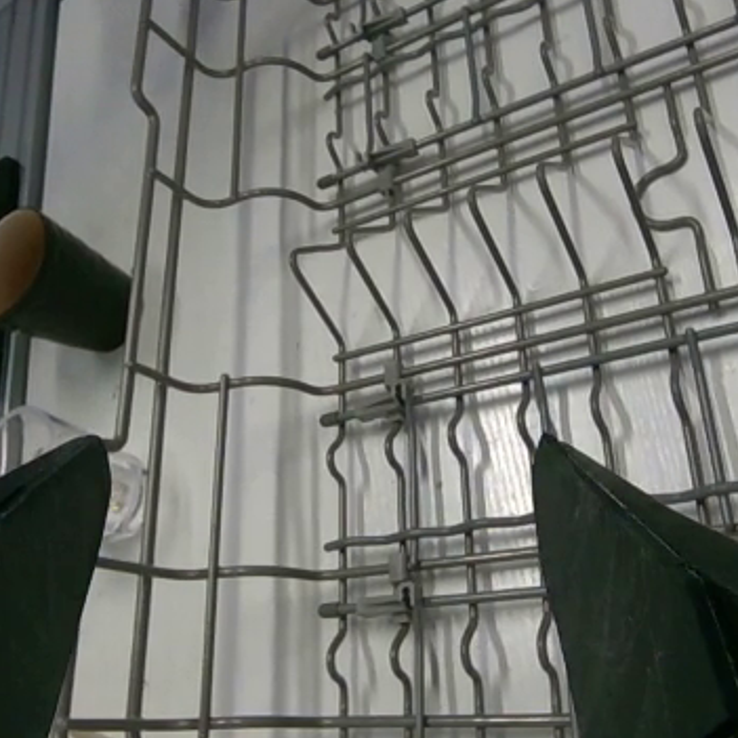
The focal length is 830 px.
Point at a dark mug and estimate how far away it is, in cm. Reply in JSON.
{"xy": [38, 280], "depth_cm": 43.1}
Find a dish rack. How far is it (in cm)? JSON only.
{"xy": [604, 150], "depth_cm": 35.3}
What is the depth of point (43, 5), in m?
0.704
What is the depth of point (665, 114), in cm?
34.2
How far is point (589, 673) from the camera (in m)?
0.111
